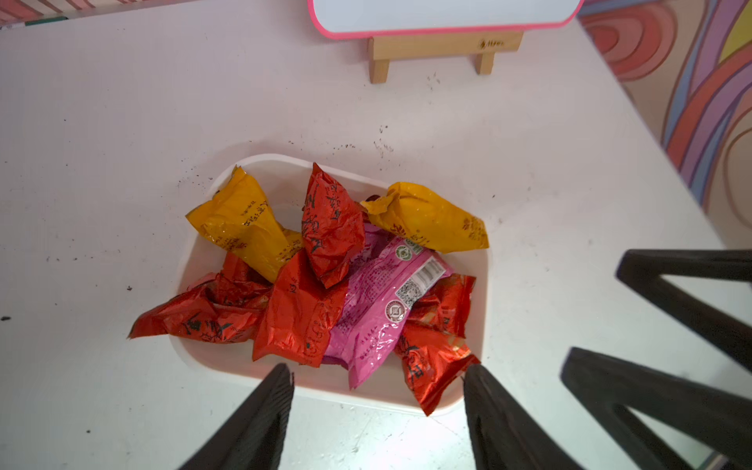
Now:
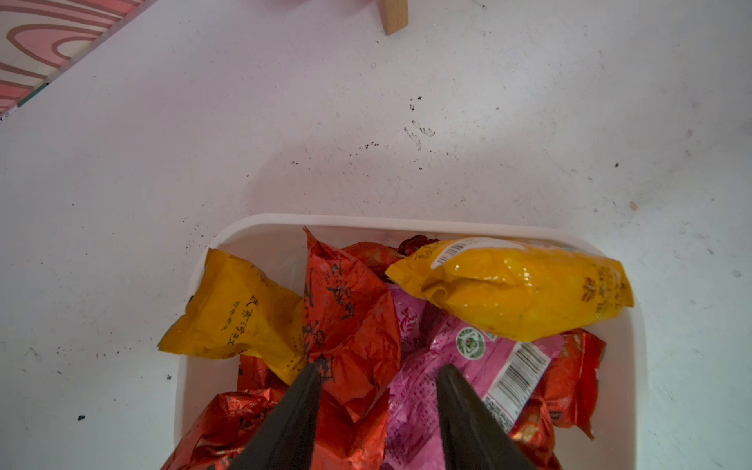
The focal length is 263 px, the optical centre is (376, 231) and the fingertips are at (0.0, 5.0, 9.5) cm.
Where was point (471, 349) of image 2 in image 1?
[404, 256]
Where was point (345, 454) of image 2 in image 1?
[320, 299]
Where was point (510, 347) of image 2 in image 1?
[425, 259]
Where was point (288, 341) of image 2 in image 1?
[283, 236]
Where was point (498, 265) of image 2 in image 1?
[426, 193]
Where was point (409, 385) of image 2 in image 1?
[361, 278]
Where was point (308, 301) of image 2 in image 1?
[310, 205]
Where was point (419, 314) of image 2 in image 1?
[372, 244]
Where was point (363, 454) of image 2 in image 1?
[331, 302]
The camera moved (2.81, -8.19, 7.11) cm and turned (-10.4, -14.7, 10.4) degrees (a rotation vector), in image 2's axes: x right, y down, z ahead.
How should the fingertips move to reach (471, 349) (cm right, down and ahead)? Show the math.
Match in image 1: (404, 256)
Lens distortion: small
With the camera's turn undone = (404, 256) rotated by (10.4, 14.7, -10.4) degrees = (476, 196)
Parallax in y = 196 - 349 = -153 px
Pixels from centre = 196 - 231 = -35 px
Depth = (focal length × move down - pixels from centre × move ahead) / parallax = (263 × (-8.19) - (-35) × 7.11) / (-153) = (-2153.97 - (-248.85)) / (-153) = -1905.12 / (-153) = 12.5 cm
Right of the camera ≈ 4.5 cm
Down from the camera ≈ 5.2 cm
Offset = (right, down, depth) - fingertips = (4.5, 5.2, 12.5) - (0.0, 5.0, 9.5) = (4.5, 0.2, 3.0) cm
If I closed now, would that point be between the fingertips? no
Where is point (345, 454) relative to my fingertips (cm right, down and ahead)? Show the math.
Match in image 1: (320, 299)
Lens distortion: small
With the camera's turn undone = (320, 299) rotated by (10.4, 14.7, -10.4) degrees = (397, 252)
Parallax in y = 252 - 454 = -202 px
Pixels from centre = 252 - 231 = 21 px
Depth = (focal length × move down - pixels from centre × move ahead) / parallax = (263 × (-8.19) - 21 × 7.11) / (-202) = (-2153.97 - 149.31) / (-202) = -2303.28 / (-202) = 11.4 cm
Right of the camera ≈ -1.4 cm
Down from the camera ≈ 9.1 cm
Offset = (right, down, depth) - fingertips = (-1.4, 9.1, 11.4) - (0.0, 5.0, 9.5) = (-1.4, 4.1, 1.9) cm
If I closed now, would that point be between the fingertips? no
